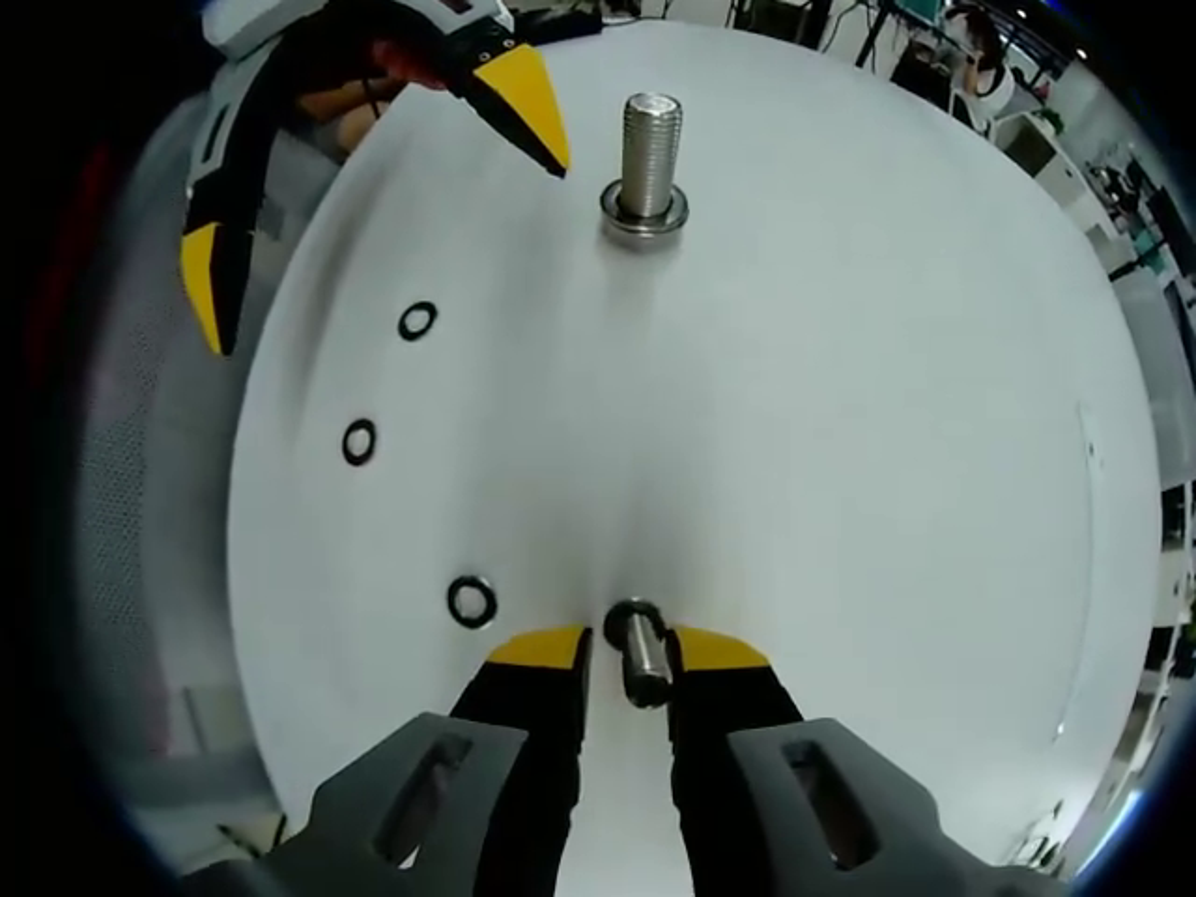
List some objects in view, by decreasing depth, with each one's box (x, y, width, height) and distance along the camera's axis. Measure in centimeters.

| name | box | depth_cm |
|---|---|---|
| silver metal bolt | [600, 93, 90, 144] | 12.9 |
| black rubber ring | [602, 598, 67, 54] | 12.2 |

